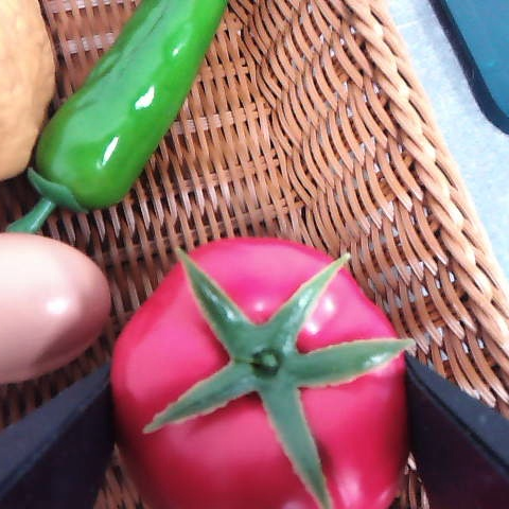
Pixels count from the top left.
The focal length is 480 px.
(1) Horizontal direction for moving the tomato at (265,425) to the green pepper at (133,101)? (left/right)
Solution: Left
(2) Benchmarked against the tomato at (265,425), is the green pepper at (133,101) farther or closer from the viewer's standpoint?
Solution: Farther
(3) is the tomato at (265,425) left or right of the pale pink fruit at (5,308) in this picture?
Solution: Right
(4) The green pepper at (133,101) stays where it is. Does the tomato at (265,425) need to move up or down in the image to get there?
Solution: Up
(5) Which direction, right or left, gets the pale pink fruit at (5,308) over to the wicker basket at (339,139)?
Solution: Right
